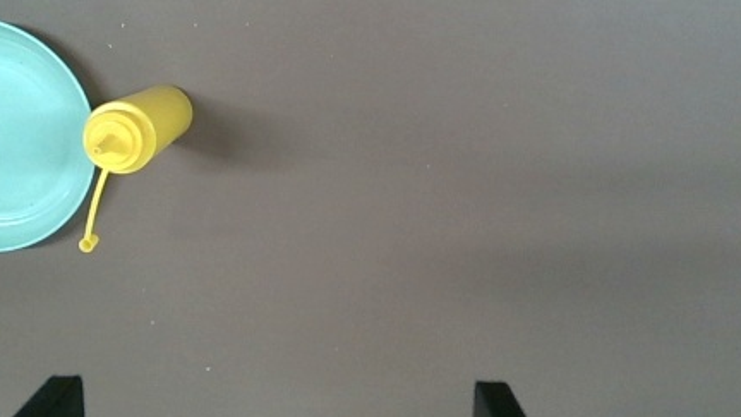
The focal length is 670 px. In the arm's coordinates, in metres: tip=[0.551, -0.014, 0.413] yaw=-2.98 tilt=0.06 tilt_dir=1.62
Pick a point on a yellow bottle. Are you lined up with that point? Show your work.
Yellow bottle: pixel (136, 126)
Spot straight below the gripper: (314, 141)
Error right in the picture: about -0.109 m
Error up in the picture: about 0.033 m
Picture right, in the arm's axes = (cos(yaw), sin(yaw)) = (cos(-2.98), sin(-2.98)) = (-0.987, -0.161)
Picture up, in the arm's axes = (-sin(yaw), cos(yaw)) = (0.161, -0.987)
Move = error right * picture right + error up * picture up = -0.109 * (-0.987, -0.161) + 0.033 * (0.161, -0.987) = (0.113, -0.015) m
Target = tip + move = (0.551, -0.014) + (0.113, -0.015) = (0.664, -0.029) m
Distance to move = sqrt(0.113^2 + (-0.015)^2) = 0.114 m
Lined up (within 0.02 m)? 0.114 >= 0.02, so no
